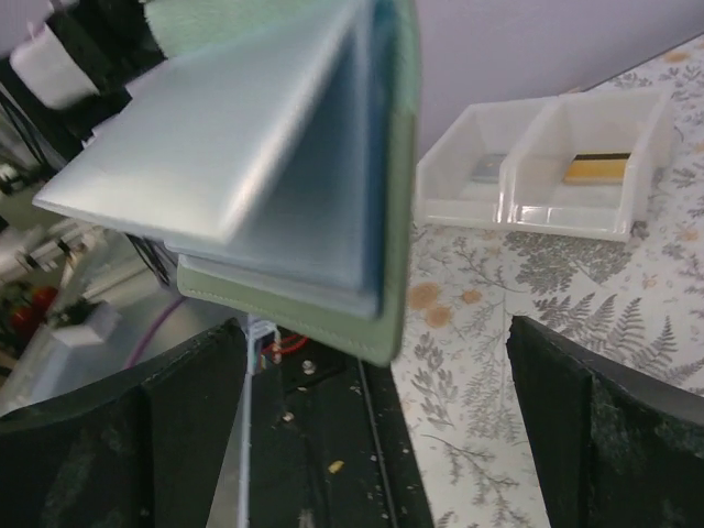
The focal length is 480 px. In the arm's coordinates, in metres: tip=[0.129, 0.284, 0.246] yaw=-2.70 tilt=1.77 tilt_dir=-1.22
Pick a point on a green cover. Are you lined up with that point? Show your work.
Green cover: pixel (366, 338)
Spot straight below the gripper: (377, 327)
Gap right in the image ≈ 0.007 m, ignoring height (the point only appears left of the landing spot because of the viewpoint)
Gap up in the image ≈ -0.028 m
Image right, in the arm's axes = (cos(yaw), sin(yaw)) = (cos(-2.70), sin(-2.70)) = (-0.904, -0.427)
Image up, in the arm's axes = (-sin(yaw), cos(yaw)) = (0.427, -0.904)
Move = gap right × image right + gap up × image up = 0.007 × (-0.904, -0.427) + (-0.028) × (0.427, -0.904) = (-0.018, 0.022) m
New position = tip + move = (0.129, 0.284) + (-0.018, 0.022) = (0.111, 0.306) m
Length of the move = √((-0.018)² + 0.022²) = 0.028 m
Lined up (within 0.02 m)? 0.028 ≥ 0.02, so no
